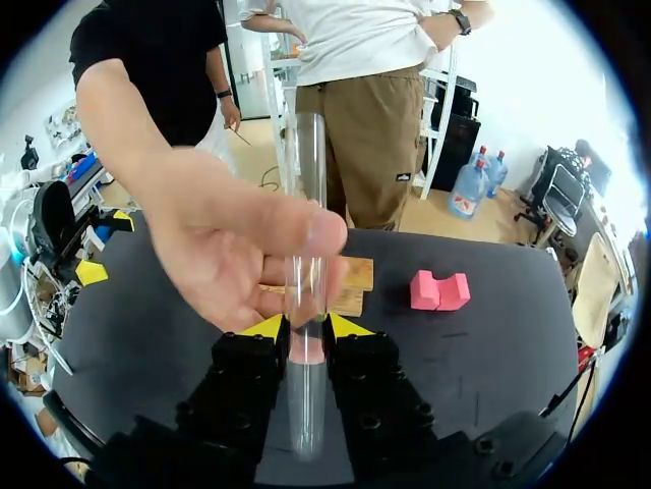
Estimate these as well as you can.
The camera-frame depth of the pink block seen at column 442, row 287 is 25.9 centimeters.
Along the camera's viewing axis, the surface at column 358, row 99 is 40.7 centimeters out.
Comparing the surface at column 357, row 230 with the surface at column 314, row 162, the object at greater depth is the surface at column 357, row 230.
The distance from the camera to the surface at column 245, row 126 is 278.0 centimeters.
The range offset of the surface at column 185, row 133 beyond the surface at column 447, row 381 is 30.8 centimeters.
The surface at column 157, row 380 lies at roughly 19.4 centimeters from the camera.
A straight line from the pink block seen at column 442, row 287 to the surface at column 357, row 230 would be 17.1 centimeters long.
